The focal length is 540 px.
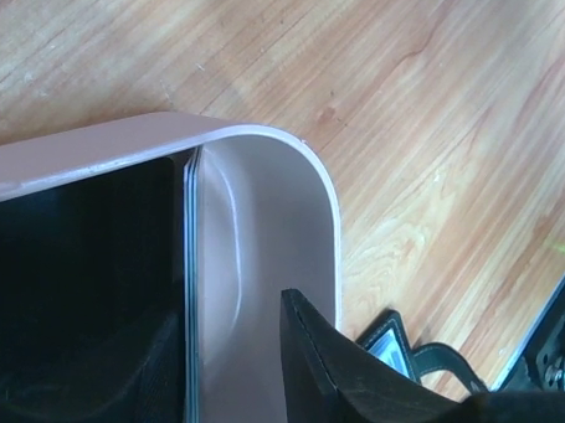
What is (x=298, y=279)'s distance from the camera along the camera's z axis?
162mm

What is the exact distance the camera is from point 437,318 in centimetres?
29.8

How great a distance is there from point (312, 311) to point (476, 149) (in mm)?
194

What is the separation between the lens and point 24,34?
0.12 metres

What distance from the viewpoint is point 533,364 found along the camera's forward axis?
401 mm

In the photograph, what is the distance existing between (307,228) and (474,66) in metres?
0.15

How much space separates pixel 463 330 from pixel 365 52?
190mm

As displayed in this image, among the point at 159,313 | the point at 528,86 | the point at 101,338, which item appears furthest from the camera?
the point at 528,86

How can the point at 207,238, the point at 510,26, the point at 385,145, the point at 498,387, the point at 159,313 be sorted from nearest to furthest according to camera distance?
the point at 159,313
the point at 207,238
the point at 385,145
the point at 510,26
the point at 498,387

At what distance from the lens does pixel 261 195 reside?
0.529 feet

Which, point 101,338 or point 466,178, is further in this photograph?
point 466,178

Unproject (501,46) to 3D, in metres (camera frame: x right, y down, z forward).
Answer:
(0.106, -0.080, 0.271)

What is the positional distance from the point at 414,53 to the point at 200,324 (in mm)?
144

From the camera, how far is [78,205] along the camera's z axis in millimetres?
126

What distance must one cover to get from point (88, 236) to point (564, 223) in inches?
13.81

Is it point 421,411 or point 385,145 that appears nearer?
point 421,411

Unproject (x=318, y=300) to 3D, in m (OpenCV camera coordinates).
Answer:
(0.010, 0.026, 0.159)

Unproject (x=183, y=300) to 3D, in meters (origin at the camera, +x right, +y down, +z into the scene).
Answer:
(-0.023, 0.021, 0.123)

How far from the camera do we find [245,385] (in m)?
0.17

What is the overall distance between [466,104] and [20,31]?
0.669ft

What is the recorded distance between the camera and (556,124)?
335mm

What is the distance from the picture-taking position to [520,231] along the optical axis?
341 millimetres
